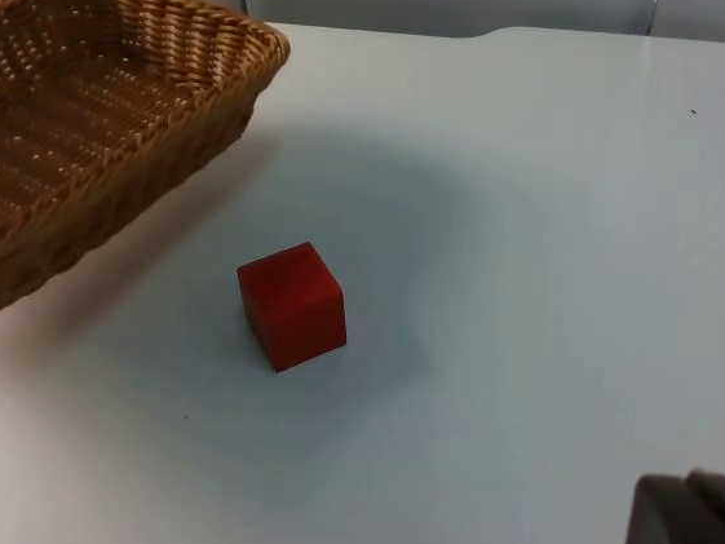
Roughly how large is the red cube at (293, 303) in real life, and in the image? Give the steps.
Real size ≈ 6.7 cm
Endpoints: (274, 255), (314, 355)
Size in pixels = sqrt((314 - 274)^2 + (355 - 255)^2) = 108 px
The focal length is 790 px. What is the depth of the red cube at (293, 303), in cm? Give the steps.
Distance = focal length * real size / size in pixels = 790 * 6.7 / 108 = 49.0 cm
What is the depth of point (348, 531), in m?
0.419
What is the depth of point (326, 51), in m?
0.742
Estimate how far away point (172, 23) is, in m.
0.592
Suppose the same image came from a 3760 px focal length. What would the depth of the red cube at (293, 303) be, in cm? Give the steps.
Distance = focal length * real size / size in pixels = 3760 * 6.7 / 108 = 233.3 cm
